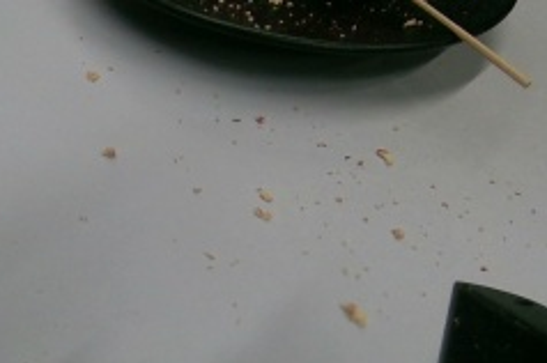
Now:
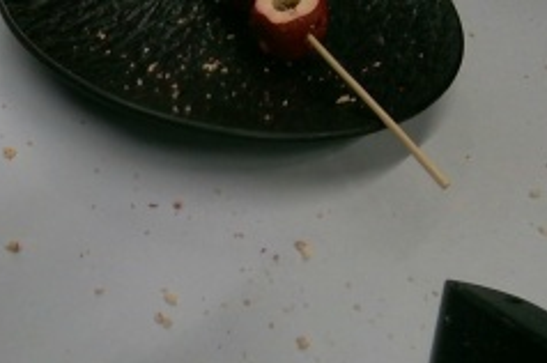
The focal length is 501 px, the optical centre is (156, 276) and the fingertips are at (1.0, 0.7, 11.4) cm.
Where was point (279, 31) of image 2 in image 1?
out of view
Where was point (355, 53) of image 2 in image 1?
out of view
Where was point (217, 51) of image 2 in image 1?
out of view
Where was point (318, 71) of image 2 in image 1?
[379, 4]
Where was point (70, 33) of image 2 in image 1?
out of view
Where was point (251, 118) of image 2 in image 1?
[326, 36]
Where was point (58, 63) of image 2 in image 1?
out of view
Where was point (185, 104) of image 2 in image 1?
[264, 24]
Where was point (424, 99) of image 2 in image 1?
[489, 19]
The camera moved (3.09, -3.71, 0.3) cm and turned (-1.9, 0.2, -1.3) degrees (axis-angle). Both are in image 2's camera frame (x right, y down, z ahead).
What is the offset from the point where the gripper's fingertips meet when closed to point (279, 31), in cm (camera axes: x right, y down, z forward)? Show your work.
Match in image 1: out of view, so can't triangulate
Estimated depth ≈ 20.0 cm
Right of the camera = (x - centre x) * depth / focal length = (279 - 156) * 20.0 / 501 = 4.9 cm
Down from the camera = (y - centre y) * depth / focal length = (31 - 276) * 20.0 / 501 = -9.8 cm
Offset = (right, down, depth) - fingertips = (4.9, -9.8, 20.0) - (1.0, 0.7, 11.4) = (3.9, -10.5, 8.6) cm
Is that point where the fingertips would close? no
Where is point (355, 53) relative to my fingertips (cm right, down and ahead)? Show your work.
Match in image 1: out of view, so can't triangulate
Estimated depth ≈ 21.8 cm
Right of the camera = (x - centre x) * depth / focal length = (355 - 156) * 21.8 / 501 = 8.7 cm
Down from the camera = (y - centre y) * depth / focal length = (53 - 276) * 21.8 / 501 = -9.7 cm
Offset = (right, down, depth) - fingertips = (8.7, -9.7, 21.8) - (1.0, 0.7, 11.4) = (7.7, -10.4, 10.4) cm
Is that point where the fingertips would close? no
